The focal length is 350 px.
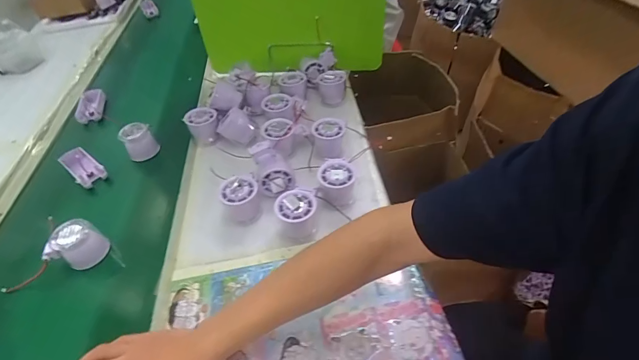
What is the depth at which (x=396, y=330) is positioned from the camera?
41.6 cm

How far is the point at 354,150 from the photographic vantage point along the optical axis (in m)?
0.653

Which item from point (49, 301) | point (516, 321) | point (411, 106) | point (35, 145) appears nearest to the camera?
point (49, 301)

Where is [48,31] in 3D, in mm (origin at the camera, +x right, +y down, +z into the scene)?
(-858, -471, 1115)

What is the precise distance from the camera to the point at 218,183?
1.904ft

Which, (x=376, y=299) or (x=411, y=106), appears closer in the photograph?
(x=376, y=299)

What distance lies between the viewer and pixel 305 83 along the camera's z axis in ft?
2.355

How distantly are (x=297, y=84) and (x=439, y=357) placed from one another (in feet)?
1.745

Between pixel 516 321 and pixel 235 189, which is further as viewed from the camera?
pixel 516 321

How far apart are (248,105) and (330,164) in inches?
10.29

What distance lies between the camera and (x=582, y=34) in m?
0.905

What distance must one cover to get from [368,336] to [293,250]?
0.154 meters

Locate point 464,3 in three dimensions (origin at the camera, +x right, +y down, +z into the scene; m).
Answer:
(0.545, -0.662, 1.319)

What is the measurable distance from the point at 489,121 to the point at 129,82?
1201 mm

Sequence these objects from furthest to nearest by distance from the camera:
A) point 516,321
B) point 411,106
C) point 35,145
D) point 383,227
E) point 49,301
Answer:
point 411,106, point 35,145, point 516,321, point 49,301, point 383,227

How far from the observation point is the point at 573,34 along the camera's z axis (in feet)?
2.961

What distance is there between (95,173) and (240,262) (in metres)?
0.376

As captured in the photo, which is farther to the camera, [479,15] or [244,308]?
[479,15]

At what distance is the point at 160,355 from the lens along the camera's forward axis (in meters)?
0.372

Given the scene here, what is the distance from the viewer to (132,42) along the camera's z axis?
3.973 feet

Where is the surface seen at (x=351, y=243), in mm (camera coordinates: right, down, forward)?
(32, 62, 343)

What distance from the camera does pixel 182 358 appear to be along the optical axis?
36.7 centimetres

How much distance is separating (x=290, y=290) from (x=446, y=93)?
1.071 metres
